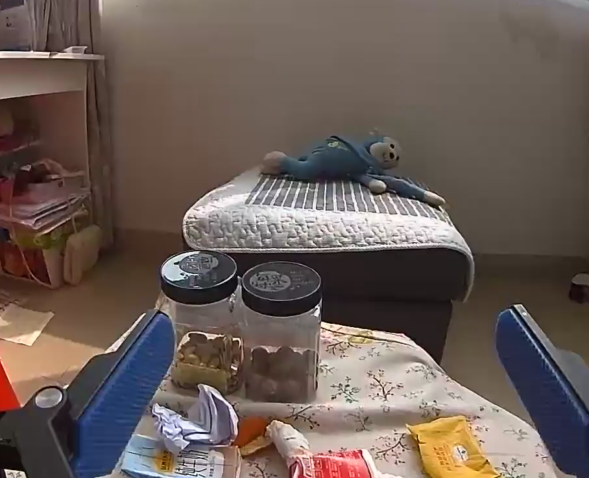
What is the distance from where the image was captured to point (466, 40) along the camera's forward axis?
1.096 metres

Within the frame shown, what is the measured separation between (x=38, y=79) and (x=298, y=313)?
1010 millimetres

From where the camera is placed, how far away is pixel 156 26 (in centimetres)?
118.0

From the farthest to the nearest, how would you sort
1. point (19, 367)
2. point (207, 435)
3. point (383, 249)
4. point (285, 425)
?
point (19, 367) > point (383, 249) > point (285, 425) > point (207, 435)

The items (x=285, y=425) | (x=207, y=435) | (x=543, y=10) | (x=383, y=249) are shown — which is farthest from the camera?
(x=543, y=10)

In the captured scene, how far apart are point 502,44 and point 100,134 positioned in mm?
1430

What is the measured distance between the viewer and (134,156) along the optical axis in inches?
53.37

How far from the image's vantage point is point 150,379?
0.326 feet

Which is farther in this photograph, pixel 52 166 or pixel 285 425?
pixel 52 166

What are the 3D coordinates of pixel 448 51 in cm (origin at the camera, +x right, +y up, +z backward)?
(48.9, 60.1, -111.8)

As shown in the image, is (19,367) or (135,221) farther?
(135,221)

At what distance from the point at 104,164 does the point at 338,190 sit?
899 millimetres

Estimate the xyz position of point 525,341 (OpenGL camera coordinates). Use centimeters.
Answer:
(6.0, -2.9, -9.0)

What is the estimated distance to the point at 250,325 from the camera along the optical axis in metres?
0.438

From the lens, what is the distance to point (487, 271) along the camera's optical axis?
136.0 cm

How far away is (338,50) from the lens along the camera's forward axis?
3.803 ft

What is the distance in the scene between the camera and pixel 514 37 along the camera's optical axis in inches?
41.93

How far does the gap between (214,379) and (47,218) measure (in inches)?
35.50

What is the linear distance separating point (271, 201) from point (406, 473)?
1.948 feet

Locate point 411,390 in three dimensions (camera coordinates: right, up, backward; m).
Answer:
(0.149, -0.202, -0.485)

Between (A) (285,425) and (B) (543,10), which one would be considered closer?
(A) (285,425)

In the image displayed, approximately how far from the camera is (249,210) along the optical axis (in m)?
0.784

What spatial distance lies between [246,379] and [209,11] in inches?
45.66
